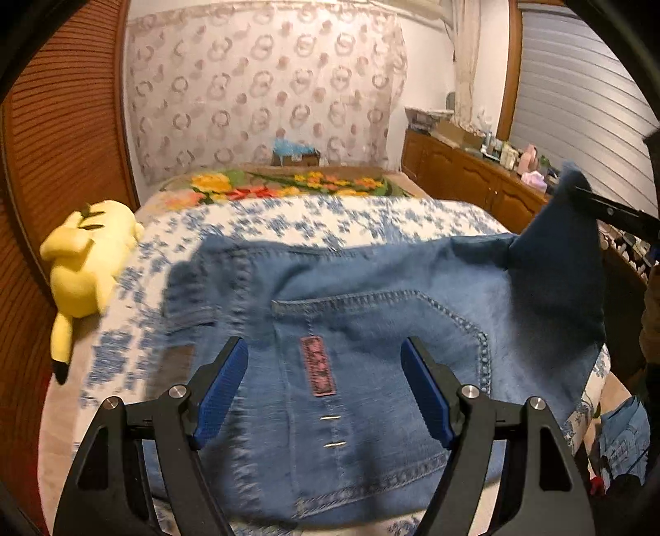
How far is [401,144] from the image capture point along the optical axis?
2.06 m

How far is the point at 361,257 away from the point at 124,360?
0.25 metres

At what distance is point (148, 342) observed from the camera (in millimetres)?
188

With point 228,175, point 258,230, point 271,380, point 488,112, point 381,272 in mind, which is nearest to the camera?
point 271,380

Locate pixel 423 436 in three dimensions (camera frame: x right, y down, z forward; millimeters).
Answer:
(66, 106, 136)

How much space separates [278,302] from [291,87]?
203.4 centimetres

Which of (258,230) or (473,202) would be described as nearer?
(258,230)

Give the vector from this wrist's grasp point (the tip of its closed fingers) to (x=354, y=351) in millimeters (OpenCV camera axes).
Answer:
(24, 21, 55)

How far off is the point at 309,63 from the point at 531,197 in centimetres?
180.4

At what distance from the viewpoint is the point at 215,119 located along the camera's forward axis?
5.095 feet

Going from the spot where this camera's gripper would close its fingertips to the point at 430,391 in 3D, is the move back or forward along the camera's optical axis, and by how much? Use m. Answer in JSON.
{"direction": "back", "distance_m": 0.055}

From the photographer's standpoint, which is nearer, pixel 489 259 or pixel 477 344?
pixel 477 344

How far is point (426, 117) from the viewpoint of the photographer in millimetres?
1722

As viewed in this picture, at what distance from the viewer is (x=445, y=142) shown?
5.246 ft

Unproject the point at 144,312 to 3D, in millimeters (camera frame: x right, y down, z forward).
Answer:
(-184, 36, 213)

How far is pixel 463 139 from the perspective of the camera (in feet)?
4.77

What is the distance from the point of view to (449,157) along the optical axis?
158.2 centimetres

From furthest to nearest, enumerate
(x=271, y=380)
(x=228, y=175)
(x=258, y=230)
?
1. (x=228, y=175)
2. (x=258, y=230)
3. (x=271, y=380)

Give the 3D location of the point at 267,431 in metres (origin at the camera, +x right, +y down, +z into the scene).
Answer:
(-0.034, 0.094, 0.132)

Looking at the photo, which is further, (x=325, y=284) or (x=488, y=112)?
(x=488, y=112)

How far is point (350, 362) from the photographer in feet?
0.59

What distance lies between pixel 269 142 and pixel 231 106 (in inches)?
17.61

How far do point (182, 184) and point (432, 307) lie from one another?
1.28 metres

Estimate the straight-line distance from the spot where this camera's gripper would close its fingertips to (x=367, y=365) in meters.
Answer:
0.07

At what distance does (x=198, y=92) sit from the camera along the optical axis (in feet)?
4.46

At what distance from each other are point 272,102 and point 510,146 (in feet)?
5.97

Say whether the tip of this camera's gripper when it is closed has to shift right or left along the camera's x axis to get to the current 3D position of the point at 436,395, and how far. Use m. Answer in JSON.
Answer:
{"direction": "right", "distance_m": 0.037}
